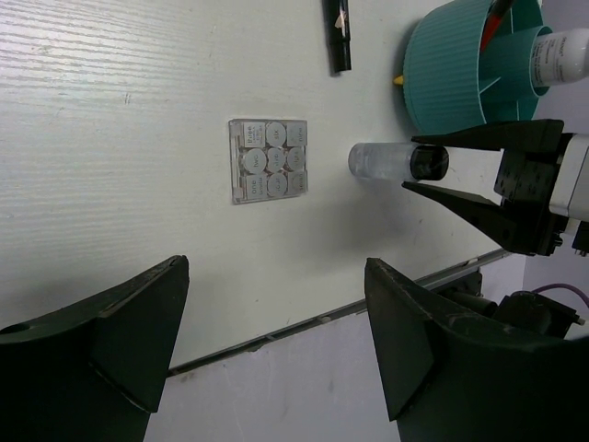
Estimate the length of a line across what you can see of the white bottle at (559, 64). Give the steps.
Actual size ~ 4.2 cm
Edge pixels: (559, 32), (559, 84)
Apparent size = 84 - 32 = 52 px
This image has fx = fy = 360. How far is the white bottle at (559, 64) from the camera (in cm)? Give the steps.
Depth = focal length * actual size / apparent size = 360 * 4.2 / 52 = 29.1 cm
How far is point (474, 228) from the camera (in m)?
0.552
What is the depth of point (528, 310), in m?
0.417
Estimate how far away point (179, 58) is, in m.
0.250
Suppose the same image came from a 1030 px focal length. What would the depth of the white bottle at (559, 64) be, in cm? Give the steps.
Depth = focal length * actual size / apparent size = 1030 * 4.2 / 52 = 83.2 cm
